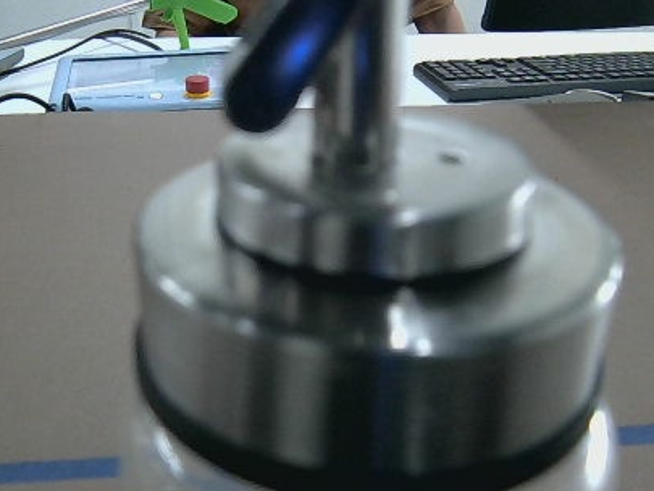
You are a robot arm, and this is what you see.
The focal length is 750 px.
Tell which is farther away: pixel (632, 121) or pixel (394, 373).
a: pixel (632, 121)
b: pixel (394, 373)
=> a
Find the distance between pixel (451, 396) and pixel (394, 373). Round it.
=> 1 centimetre
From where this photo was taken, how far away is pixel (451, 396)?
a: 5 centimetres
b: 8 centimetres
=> b
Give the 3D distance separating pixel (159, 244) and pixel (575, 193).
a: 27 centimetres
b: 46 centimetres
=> b
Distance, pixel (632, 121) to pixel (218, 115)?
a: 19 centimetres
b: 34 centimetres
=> b
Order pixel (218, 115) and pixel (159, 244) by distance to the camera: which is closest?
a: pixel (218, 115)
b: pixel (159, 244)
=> b
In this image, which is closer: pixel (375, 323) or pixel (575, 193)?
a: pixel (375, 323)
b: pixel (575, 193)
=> a
